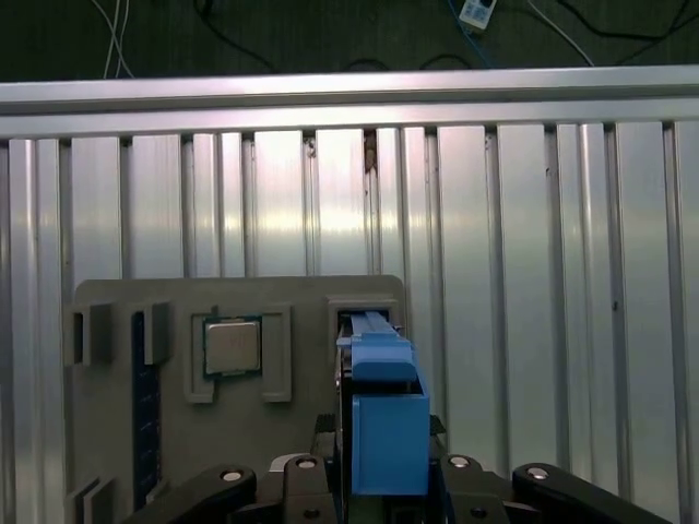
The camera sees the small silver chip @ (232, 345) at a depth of 26.1 cm.
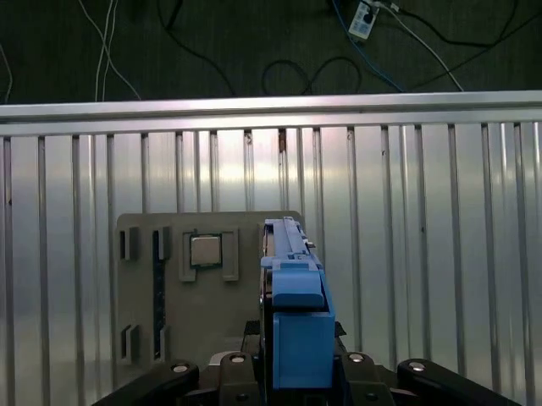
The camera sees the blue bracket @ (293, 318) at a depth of 11.0 cm.
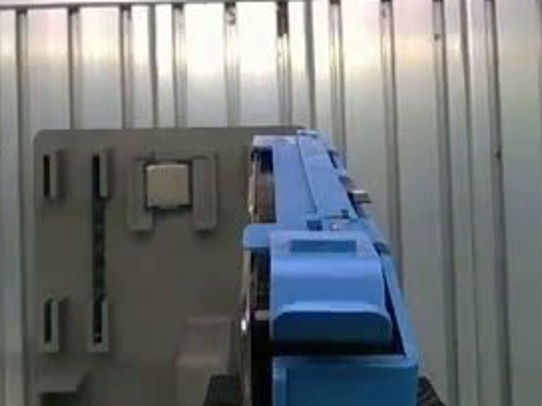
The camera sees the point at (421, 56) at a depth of 60.0 cm.
